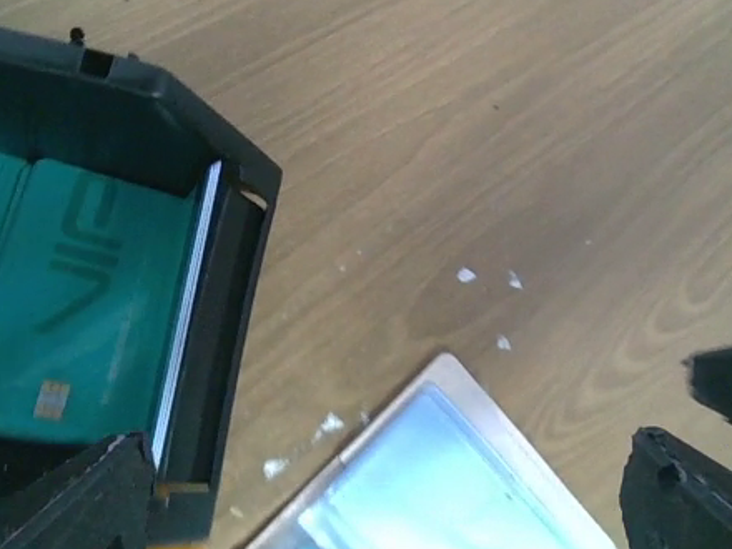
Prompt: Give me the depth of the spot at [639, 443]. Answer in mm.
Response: 90mm, roughly.

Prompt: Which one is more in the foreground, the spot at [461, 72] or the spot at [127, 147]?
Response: The spot at [127, 147] is closer.

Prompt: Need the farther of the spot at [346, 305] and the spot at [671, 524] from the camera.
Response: The spot at [346, 305], by depth.

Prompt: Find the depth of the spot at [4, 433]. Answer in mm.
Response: Maybe 201mm.

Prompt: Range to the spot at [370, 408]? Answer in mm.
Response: 247mm, roughly.

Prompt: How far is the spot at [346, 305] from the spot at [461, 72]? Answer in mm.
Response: Straight line: 119mm.

